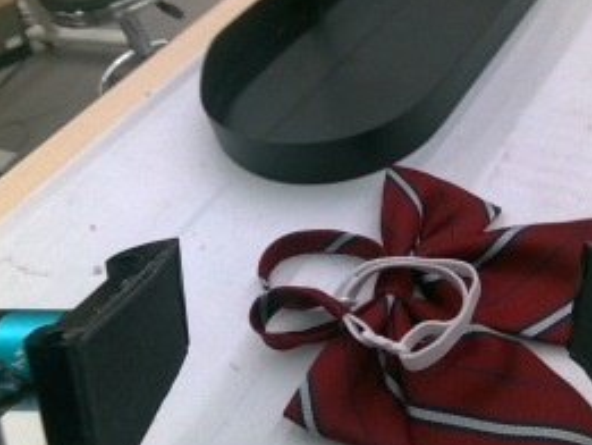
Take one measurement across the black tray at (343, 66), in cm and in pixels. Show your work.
Actual size ~ 16.4 cm
Edge pixels: (203, 76), (477, 76)
Size in the image = 477 - 203 = 274 px
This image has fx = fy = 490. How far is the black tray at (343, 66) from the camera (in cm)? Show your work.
Distance = focal length * actual size / size in the image = 490 * 16.4 / 274 = 29.3 cm
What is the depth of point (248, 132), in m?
0.30
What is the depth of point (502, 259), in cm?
20.8
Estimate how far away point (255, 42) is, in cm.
33.5
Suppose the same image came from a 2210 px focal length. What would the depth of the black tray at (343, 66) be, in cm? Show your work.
Distance = focal length * actual size / size in the image = 2210 * 16.4 / 274 = 132.3 cm
